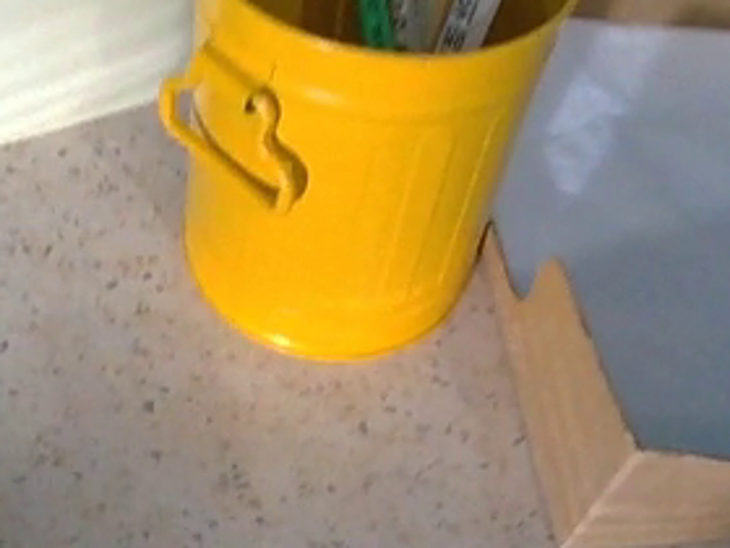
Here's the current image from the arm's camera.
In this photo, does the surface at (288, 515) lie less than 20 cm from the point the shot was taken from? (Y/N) N.
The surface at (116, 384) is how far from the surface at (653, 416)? They're about 15.0 cm apart.
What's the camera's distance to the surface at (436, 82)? Roughly 21.5 cm.
